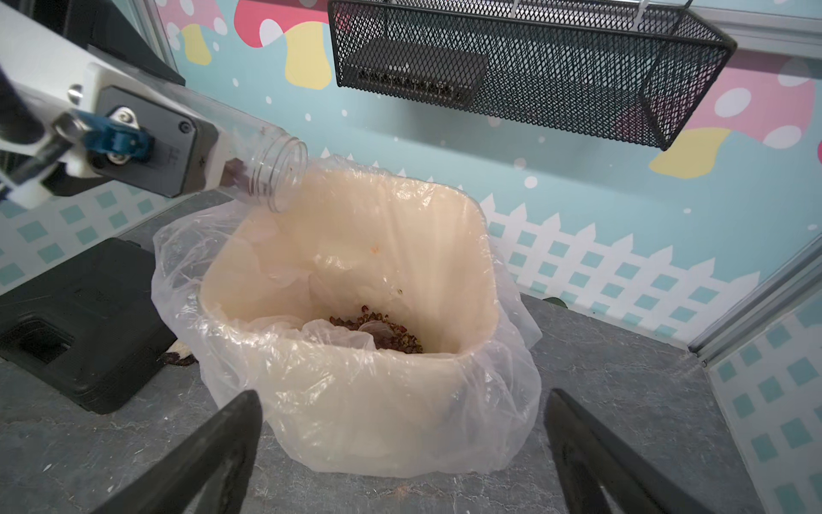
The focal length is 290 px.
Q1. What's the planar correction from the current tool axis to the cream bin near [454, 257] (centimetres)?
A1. right 5.5; down 6.8

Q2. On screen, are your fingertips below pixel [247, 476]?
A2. no

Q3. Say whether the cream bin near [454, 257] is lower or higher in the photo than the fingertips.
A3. higher

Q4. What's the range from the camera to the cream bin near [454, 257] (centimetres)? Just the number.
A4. 33.2

